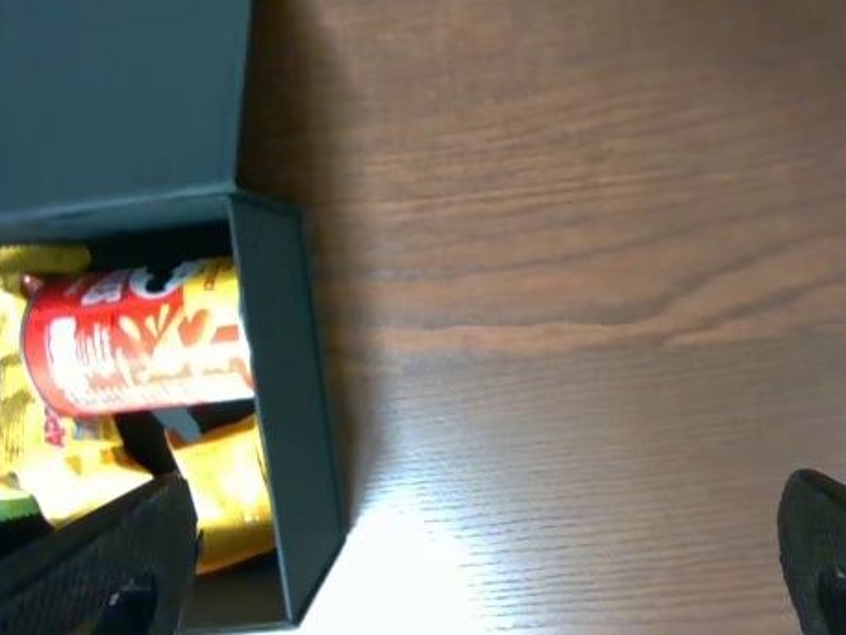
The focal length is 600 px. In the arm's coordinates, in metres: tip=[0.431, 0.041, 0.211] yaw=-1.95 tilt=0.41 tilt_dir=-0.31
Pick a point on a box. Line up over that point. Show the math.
Box: pixel (69, 69)
Where the gripper would land: (493, 359)
Offset right in the image ≈ -0.180 m
Offset up in the image ≈ 0.130 m
Image right, in the arm's axes = (cos(yaw), sin(yaw)) = (cos(-1.95), sin(-1.95)) = (-0.370, -0.929)
Image up, in the arm's axes = (-sin(yaw), cos(yaw)) = (0.929, -0.370)
Move = offset right × image right + offset up × image up = -0.180 × (-0.370, -0.929) + 0.130 × (0.929, -0.370) = (0.187, 0.119) m
Goal = tip + move = (0.431, 0.041) + (0.187, 0.119) = (0.618, 0.160) m
Length of the move = √(0.187² + 0.119²) = 0.222 m
Already lined up (within 0.02 m)? 0.222 ≥ 0.02, so no
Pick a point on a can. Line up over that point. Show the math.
Can: pixel (136, 347)
Where the gripper would land: (493, 359)
Offset right in the image ≈ -0.135 m
Offset up in the image ≈ 0.014 m
Image right, in the arm's axes = (cos(yaw), sin(yaw)) = (cos(-1.95), sin(-1.95)) = (-0.370, -0.929)
Image up, in the arm's axes = (-sin(yaw), cos(yaw)) = (0.929, -0.370)
Move = offset right × image right + offset up × image up = -0.135 × (-0.370, -0.929) + 0.014 × (0.929, -0.370) = (0.063, 0.120) m
Goal = tip + move = (0.431, 0.041) + (0.063, 0.120) = (0.494, 0.161) m
Length of the move = √(0.063² + 0.120²) = 0.136 m
Already lined up (within 0.02 m)? 0.136 ≥ 0.02, so no
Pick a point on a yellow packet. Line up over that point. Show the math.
Yellow packet: pixel (221, 460)
Where the gripper would land: (493, 359)
Offset right in the image ≈ -0.119 m
Offset up in the image ≈ -0.039 m
Image right, in the arm's axes = (cos(yaw), sin(yaw)) = (cos(-1.95), sin(-1.95)) = (-0.370, -0.929)
Image up, in the arm's axes = (-sin(yaw), cos(yaw)) = (0.929, -0.370)
Move = offset right × image right + offset up × image up = -0.119 × (-0.370, -0.929) + (-0.039) × (0.929, -0.370) = (0.008, 0.125) m
Goal = tip + move = (0.431, 0.041) + (0.008, 0.125) = (0.439, 0.166) m
Length of the move = √(0.008² + 0.125²) = 0.125 m
Already lined up (within 0.02 m)? 0.125 ≥ 0.02, so no
